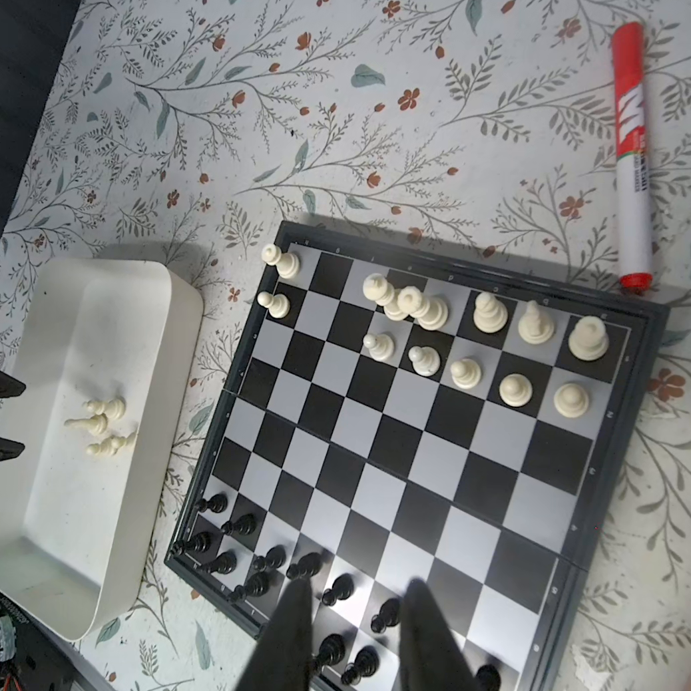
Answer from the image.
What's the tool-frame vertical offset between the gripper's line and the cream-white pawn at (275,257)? up by 4 mm
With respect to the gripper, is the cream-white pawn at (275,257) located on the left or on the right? left
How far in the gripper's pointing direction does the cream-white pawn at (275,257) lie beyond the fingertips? 229 mm
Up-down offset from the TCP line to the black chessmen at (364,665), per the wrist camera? down by 163 mm
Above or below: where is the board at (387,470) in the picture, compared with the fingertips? above
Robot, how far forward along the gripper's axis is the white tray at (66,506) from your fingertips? 246 mm
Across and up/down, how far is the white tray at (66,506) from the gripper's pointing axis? left by 262 mm, down by 217 mm
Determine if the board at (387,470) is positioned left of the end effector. no
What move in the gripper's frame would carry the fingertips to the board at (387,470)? right by 19 mm, down by 91 mm, forward by 143 mm
